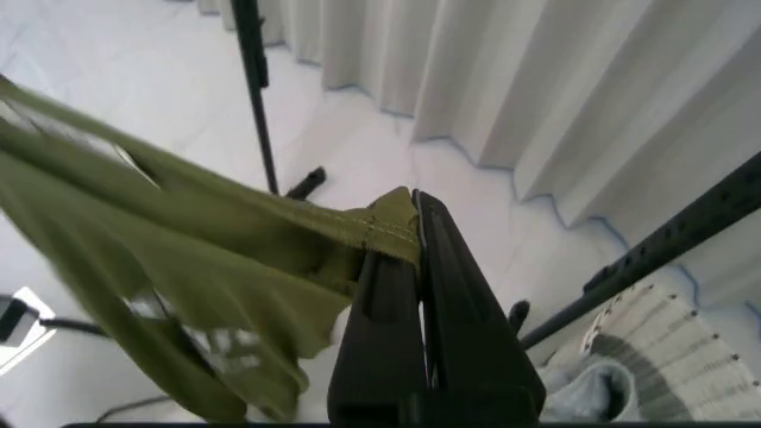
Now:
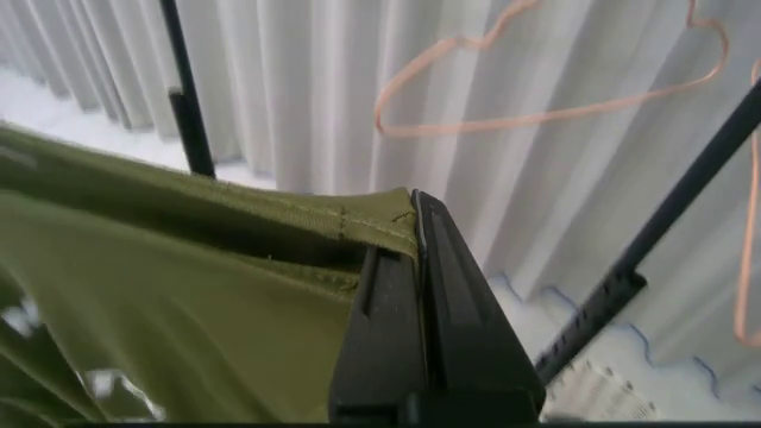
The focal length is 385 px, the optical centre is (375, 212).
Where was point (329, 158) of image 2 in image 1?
[380, 52]
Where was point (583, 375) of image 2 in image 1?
[641, 296]
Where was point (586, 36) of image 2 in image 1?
out of view
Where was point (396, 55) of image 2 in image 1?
out of view
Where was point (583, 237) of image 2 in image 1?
[654, 163]
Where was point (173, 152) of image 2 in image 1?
[213, 35]
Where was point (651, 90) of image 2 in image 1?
out of view
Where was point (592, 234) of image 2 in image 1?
[665, 161]
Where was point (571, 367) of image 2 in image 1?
[632, 288]
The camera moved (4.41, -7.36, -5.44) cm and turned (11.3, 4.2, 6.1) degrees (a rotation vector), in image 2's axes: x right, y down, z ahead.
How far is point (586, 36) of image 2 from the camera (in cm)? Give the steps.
Same point in image 1: out of view, so can't triangulate
Depth by eye ≈ 83.7 cm
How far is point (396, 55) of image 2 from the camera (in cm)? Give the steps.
Same point in image 1: out of view, so can't triangulate
Depth by eye ≈ 106.1 cm
